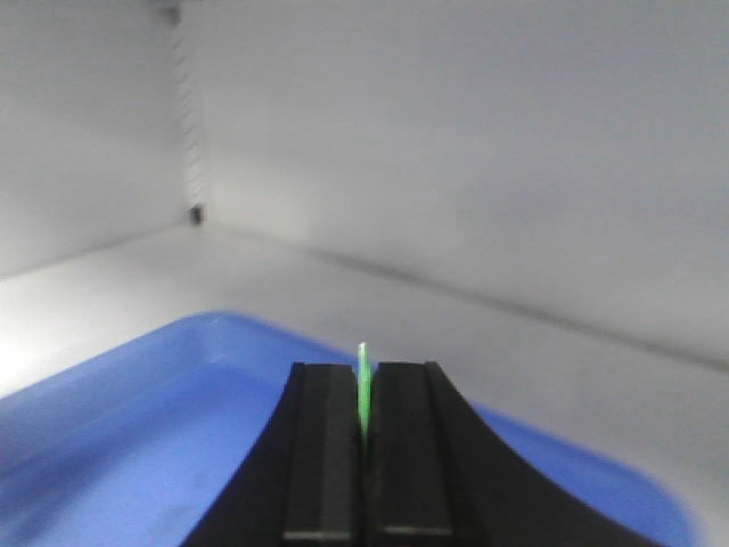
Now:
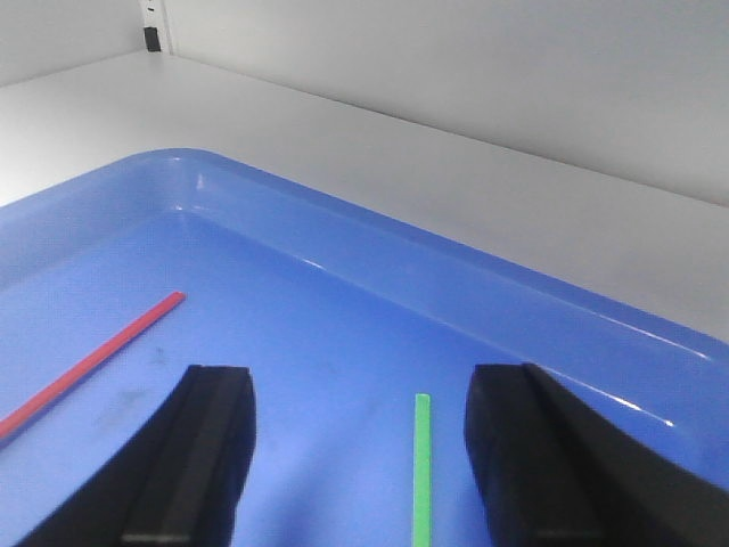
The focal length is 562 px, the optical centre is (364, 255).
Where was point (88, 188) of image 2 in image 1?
[146, 346]
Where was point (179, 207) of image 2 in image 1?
[214, 359]
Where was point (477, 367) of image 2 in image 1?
on the gripper
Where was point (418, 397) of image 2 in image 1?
hidden
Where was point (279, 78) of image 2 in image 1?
[299, 243]
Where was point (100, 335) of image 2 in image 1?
[151, 464]
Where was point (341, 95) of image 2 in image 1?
[349, 256]
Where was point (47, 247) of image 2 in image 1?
[113, 394]
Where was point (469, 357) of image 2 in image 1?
hidden
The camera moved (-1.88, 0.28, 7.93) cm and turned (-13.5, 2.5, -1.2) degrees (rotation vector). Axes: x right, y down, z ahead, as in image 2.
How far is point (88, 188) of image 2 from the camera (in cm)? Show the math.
Match in image 1: (146, 346)
Lens distortion: small
Without the rotation = (146, 346) rotated by (13.5, -2.5, 1.2) degrees = (119, 208)
Parallax in x = 119 - 88 = 31 px
Pixels from centre = 119 - 364 = -245 px
Depth = (focal length × move right - pixels from centre × move ahead) / parallax = (562 × (-1.88) - (-245) × 7.93) / 31 = (-1056.56 - (-1942.85)) / 31 = 886.29 / 31 = 28.6 cm
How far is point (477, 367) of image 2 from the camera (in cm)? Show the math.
Match in image 1: it moves with the camera, so can't triangulate
Depth ≈ 10.6 cm
